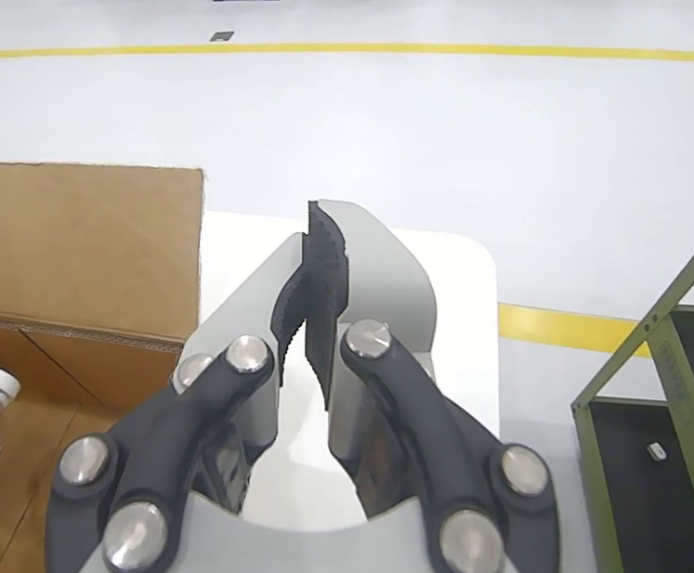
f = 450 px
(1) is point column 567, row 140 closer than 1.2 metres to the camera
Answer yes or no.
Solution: no
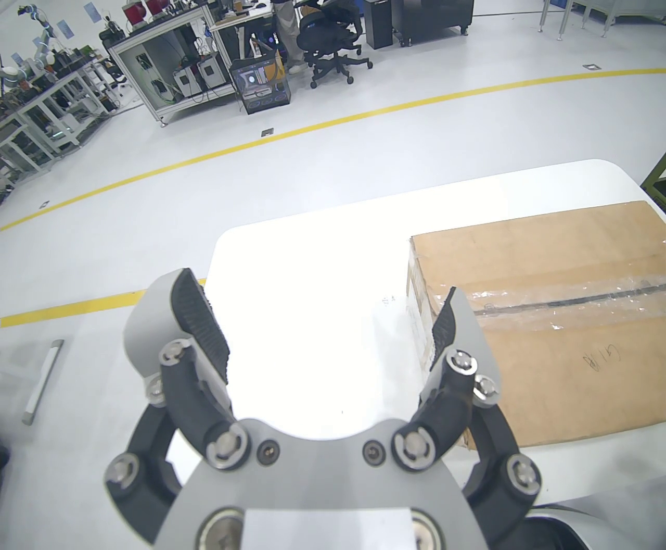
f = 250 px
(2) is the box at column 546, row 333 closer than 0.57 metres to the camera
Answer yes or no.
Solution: yes
